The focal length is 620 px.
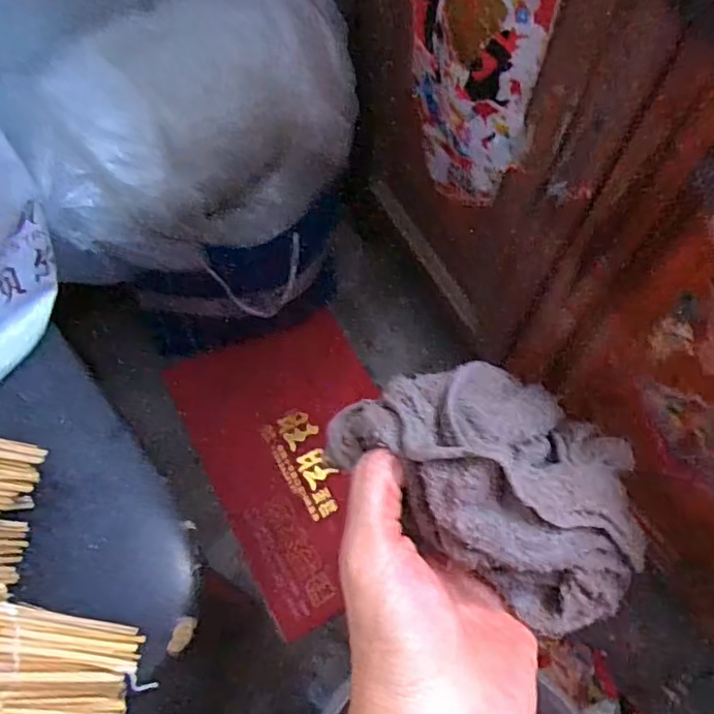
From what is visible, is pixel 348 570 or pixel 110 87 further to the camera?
pixel 110 87

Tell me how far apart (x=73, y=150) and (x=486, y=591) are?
445mm

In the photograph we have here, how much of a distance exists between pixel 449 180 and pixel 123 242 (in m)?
0.32

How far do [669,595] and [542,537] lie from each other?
616 millimetres

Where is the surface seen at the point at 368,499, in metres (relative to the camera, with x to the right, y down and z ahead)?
(0.005, 0.055, 0.240)

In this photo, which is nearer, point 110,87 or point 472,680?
point 472,680

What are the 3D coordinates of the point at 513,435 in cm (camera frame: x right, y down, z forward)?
(6.6, 3.3, 25.9)

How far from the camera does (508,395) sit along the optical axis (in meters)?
0.27

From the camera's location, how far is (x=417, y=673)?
0.22 metres

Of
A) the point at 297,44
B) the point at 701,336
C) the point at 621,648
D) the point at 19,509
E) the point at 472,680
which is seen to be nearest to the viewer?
the point at 472,680

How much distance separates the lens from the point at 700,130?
13.60 inches

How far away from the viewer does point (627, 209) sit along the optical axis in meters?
0.42

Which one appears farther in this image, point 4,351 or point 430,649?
point 4,351

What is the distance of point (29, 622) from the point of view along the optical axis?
0.31 m

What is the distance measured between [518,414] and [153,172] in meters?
0.38

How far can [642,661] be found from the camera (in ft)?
2.37

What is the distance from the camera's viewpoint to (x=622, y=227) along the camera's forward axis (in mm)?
433

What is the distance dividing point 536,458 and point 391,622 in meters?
0.09

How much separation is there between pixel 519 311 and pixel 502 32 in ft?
0.85

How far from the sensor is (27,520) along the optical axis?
393 mm

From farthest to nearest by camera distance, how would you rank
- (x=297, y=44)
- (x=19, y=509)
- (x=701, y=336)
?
(x=297, y=44), (x=701, y=336), (x=19, y=509)

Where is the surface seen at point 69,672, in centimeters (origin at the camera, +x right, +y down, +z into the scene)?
(-13.8, 15.1, 30.5)

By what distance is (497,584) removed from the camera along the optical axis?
27.8cm
